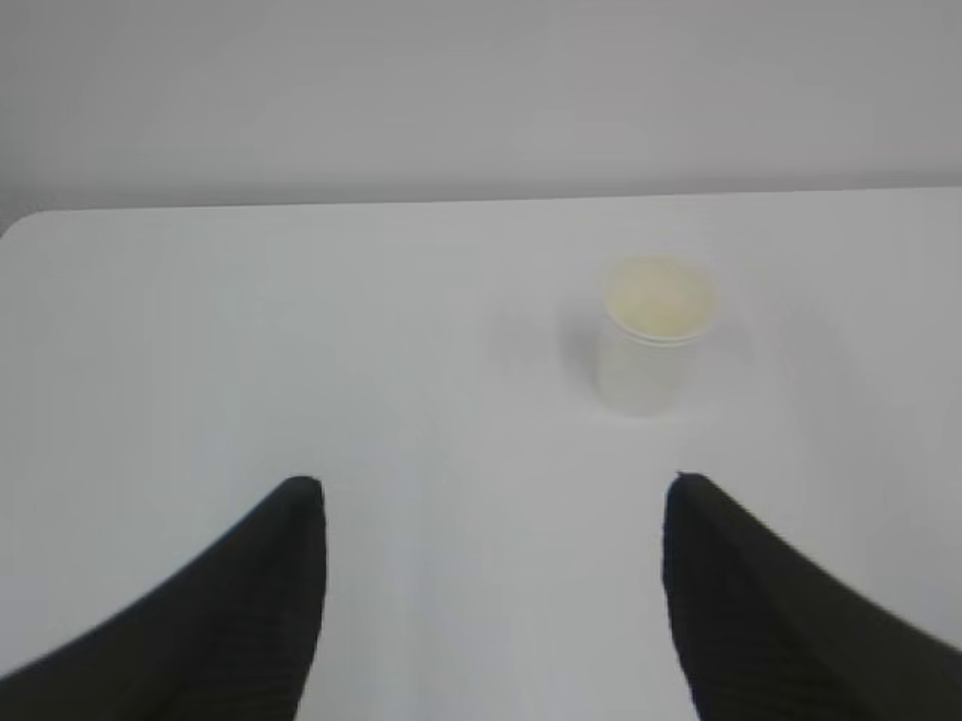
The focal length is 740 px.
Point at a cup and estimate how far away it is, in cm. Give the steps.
Location: (656, 334)
Endpoints: (644, 415), (666, 259)
Size in pixels = √((666 − 644)² + (415 − 259)²) = 158 px
Physical size ≈ 10.0 cm
Distance = focal length × physical size ÷ size in pixels = 740 × 10.0 ÷ 158 = 46.8 cm
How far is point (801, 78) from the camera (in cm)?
58.4
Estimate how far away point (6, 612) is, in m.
0.38
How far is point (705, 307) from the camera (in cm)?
43.3
